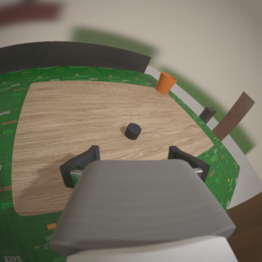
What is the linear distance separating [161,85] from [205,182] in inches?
17.30

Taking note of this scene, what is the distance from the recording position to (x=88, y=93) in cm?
34.2

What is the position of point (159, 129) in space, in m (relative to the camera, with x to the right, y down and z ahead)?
(0.082, -0.006, 0.339)

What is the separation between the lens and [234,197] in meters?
1.381

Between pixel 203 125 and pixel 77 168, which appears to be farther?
pixel 203 125

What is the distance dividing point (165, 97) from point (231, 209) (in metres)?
0.699

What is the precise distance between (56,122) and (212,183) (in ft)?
1.374

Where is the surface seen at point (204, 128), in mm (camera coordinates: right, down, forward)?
(329, -11, 472)

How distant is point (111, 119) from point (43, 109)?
0.177 metres

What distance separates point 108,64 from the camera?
61.7cm

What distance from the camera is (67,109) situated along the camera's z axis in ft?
0.866

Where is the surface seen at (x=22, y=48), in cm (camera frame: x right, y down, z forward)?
(-47.9, -36.5, 28.9)

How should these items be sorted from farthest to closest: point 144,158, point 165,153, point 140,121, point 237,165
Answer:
point 237,165, point 140,121, point 165,153, point 144,158

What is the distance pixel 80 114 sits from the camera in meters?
0.270

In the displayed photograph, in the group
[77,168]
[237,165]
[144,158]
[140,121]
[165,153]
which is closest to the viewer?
[77,168]

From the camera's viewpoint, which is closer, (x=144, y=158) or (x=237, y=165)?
(x=144, y=158)

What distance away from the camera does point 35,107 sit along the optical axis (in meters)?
0.230

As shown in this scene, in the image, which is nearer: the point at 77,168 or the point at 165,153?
the point at 77,168

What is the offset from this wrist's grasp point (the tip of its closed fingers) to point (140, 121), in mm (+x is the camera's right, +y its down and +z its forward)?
(23, -54, 178)

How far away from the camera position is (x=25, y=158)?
0.489 feet

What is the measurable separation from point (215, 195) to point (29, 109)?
51.4 centimetres

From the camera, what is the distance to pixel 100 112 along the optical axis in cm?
29.9

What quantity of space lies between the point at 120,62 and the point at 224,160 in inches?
28.86

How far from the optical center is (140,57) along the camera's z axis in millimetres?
682

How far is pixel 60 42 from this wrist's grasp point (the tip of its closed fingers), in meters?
0.592

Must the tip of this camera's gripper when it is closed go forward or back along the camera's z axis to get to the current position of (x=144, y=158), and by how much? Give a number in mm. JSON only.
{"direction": "forward", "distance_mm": 94}

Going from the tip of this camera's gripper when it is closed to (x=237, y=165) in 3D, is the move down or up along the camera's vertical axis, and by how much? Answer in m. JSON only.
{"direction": "down", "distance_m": 0.123}
